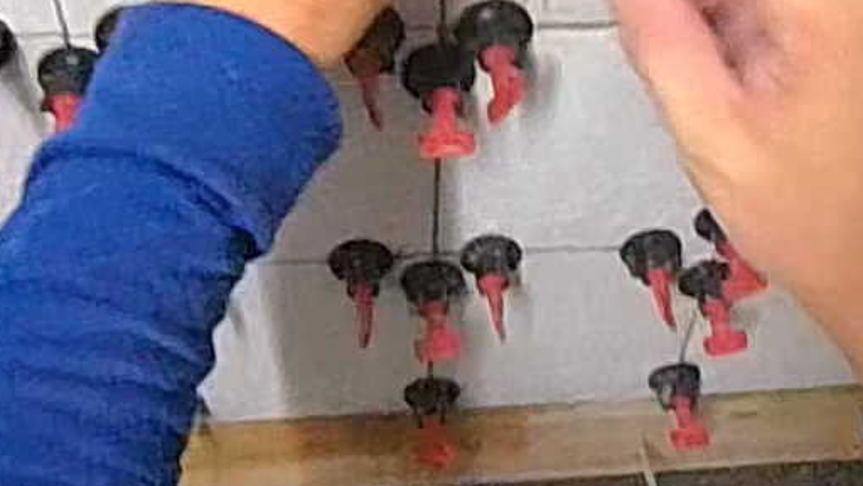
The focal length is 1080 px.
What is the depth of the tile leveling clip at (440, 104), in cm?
44.3
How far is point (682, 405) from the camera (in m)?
0.641
